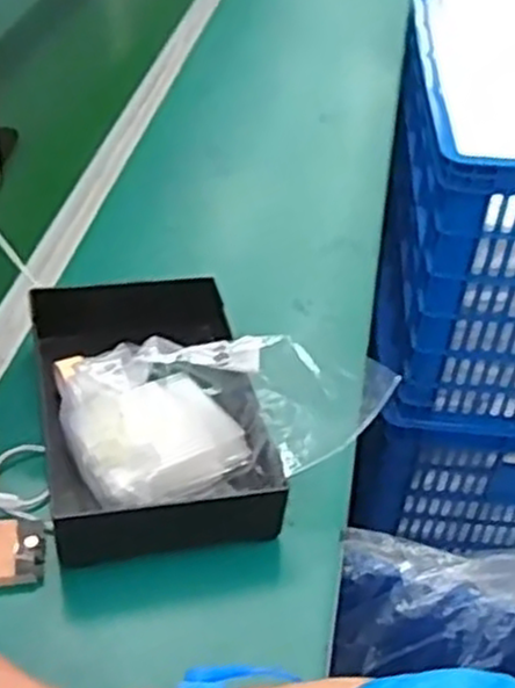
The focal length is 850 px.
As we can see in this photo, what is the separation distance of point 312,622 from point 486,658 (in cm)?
24.8

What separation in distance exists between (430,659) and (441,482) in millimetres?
532

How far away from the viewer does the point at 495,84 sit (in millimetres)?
1522

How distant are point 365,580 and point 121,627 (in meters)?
0.280

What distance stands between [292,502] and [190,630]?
0.121 metres

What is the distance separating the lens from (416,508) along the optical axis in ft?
4.128

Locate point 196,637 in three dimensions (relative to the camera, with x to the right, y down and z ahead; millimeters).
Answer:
(-41, 199, 551)

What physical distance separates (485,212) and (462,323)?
0.153 metres

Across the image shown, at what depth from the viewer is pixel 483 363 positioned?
3.668 feet

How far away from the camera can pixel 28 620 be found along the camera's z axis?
550mm

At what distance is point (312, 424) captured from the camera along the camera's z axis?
2.003 ft

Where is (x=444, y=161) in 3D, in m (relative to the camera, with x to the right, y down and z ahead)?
(0.206, -0.194, 0.974)

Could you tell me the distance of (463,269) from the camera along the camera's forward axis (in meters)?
1.029

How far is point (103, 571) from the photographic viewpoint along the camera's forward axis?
57.6 centimetres

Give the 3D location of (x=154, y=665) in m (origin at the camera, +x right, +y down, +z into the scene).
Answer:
(-0.068, 0.213, 0.536)

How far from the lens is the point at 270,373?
65.3 cm

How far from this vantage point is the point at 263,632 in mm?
547

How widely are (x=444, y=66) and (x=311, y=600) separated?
1286 mm
